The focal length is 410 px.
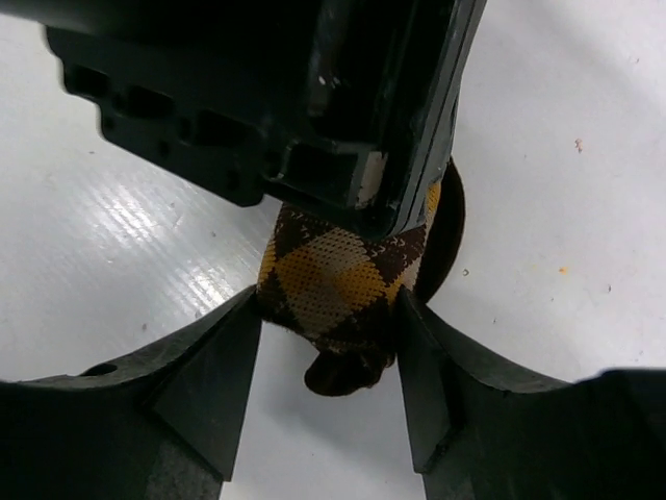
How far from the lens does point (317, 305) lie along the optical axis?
125mm

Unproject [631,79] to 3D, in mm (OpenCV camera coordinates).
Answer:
(130, -76, 182)

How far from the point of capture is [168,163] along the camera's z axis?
8.3 cm

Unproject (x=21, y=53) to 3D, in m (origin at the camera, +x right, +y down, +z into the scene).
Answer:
(-0.140, -0.085, 0.178)

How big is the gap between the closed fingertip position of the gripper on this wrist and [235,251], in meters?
0.053

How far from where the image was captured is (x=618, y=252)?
0.594ft

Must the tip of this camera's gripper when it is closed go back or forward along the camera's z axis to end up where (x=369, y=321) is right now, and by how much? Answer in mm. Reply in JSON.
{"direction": "back", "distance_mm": 23}

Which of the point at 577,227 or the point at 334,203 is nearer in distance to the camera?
the point at 334,203

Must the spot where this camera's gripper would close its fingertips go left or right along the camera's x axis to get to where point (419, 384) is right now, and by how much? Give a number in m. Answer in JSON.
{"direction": "right", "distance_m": 0.023}

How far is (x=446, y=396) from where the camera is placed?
0.070 m

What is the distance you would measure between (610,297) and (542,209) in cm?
4.9

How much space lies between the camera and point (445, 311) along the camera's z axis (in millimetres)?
180

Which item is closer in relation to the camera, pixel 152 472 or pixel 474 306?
pixel 152 472

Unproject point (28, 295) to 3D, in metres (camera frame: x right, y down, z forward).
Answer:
(-0.138, 0.021, 0.178)

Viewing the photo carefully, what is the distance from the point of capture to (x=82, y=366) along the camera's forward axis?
0.178 m

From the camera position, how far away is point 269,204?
0.179m

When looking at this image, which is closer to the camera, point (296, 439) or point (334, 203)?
point (334, 203)

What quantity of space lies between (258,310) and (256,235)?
0.052 m

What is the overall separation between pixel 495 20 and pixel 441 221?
9.4cm

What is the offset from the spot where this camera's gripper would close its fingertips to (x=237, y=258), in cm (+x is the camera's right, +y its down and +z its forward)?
(-4.0, -1.4, 2.9)

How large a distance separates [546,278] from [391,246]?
0.092m

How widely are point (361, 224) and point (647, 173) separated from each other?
17.2cm

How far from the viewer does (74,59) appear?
3.27 inches

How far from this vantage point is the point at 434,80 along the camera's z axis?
64 mm

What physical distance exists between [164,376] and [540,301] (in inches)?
6.35
